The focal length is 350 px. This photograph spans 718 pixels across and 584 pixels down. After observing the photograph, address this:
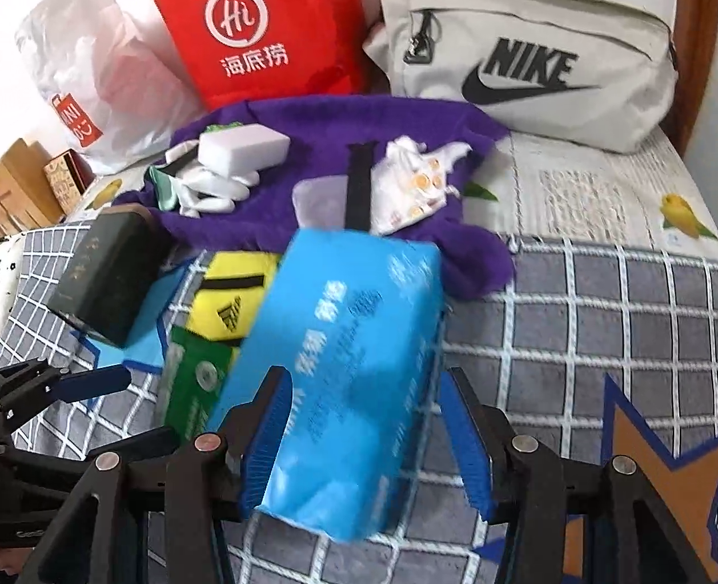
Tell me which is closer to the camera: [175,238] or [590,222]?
[590,222]

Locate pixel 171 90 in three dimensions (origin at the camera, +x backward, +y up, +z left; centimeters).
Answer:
(-39.3, 28.8, 27.2)

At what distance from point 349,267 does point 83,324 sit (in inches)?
9.30

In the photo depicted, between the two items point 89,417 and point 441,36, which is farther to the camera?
point 441,36

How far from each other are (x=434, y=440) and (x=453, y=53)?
334 millimetres

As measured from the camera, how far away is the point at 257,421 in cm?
8.7

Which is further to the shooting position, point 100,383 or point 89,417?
point 89,417

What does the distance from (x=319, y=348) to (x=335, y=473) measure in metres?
0.058

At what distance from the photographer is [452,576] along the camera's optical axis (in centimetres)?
13.2

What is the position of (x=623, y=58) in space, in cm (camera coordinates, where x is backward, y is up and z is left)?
(-21.4, 23.1, -26.2)

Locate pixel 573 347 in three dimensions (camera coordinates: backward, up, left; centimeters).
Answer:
(-18.8, -3.5, -13.4)

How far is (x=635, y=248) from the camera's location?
0.199 metres

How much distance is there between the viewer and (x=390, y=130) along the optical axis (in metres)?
0.338

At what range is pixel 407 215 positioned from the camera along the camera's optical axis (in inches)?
9.89

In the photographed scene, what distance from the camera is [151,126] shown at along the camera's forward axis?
1.304 feet

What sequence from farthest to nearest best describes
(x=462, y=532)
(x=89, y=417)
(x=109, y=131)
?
(x=109, y=131), (x=89, y=417), (x=462, y=532)

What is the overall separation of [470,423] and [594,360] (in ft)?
0.494

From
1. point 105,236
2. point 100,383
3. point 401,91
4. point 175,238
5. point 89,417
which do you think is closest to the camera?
point 100,383

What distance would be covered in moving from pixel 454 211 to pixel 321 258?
9.8 cm

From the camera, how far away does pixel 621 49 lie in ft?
0.692

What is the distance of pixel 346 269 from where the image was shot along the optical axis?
184 millimetres

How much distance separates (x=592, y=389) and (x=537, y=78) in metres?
0.278

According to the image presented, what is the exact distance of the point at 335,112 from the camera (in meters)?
0.359
